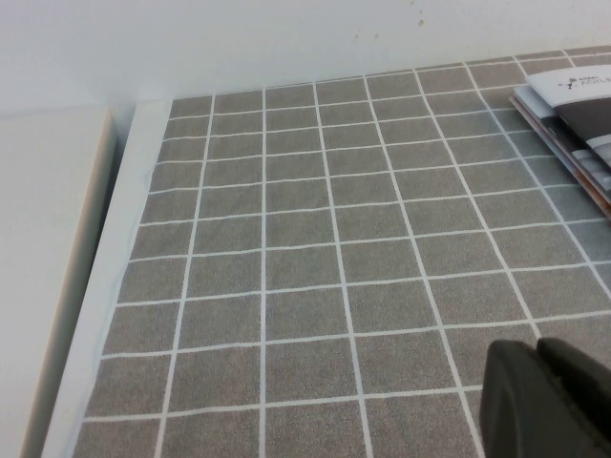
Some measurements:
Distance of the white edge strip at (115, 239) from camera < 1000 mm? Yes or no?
Yes
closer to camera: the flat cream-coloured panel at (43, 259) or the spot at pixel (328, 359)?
spot at pixel (328, 359)
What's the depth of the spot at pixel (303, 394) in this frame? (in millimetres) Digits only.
315
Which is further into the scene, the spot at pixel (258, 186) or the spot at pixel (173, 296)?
spot at pixel (258, 186)
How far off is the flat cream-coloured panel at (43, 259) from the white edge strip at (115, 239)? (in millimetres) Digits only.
53
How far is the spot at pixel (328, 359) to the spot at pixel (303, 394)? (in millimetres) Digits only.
27
